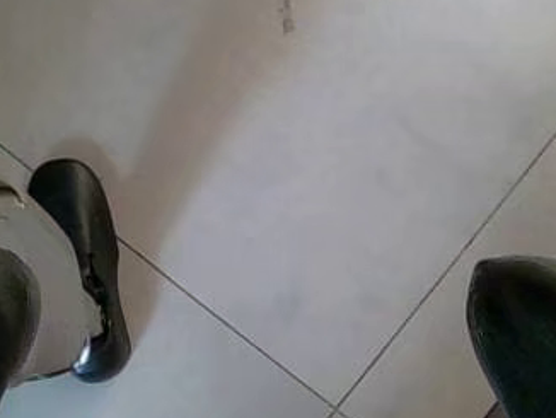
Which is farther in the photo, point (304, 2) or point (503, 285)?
point (304, 2)

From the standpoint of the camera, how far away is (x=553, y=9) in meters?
0.64

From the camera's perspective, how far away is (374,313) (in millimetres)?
639

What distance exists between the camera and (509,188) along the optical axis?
2.114 feet

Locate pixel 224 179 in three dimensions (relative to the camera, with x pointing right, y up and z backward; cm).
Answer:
(-4.9, 2.6, -61.6)

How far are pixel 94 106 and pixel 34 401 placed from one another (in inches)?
10.98

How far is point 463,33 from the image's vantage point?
632 mm

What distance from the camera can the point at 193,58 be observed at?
0.60 meters

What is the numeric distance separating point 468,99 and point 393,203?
0.375 ft

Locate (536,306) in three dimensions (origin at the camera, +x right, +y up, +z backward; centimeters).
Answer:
(3.1, -1.2, -8.8)

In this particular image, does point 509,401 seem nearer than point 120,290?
Yes

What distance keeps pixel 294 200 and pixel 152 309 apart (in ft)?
0.53

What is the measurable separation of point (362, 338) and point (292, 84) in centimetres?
23.8

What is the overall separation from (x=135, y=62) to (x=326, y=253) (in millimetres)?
241

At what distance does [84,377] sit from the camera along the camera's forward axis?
57.7cm

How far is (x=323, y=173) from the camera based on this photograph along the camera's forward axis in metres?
0.62

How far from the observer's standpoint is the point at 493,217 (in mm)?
643

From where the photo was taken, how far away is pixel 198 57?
0.60 m

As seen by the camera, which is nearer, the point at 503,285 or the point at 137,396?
the point at 503,285

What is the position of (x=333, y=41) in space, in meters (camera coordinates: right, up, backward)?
(0.047, 0.147, -0.616)

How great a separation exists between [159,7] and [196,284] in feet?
0.81
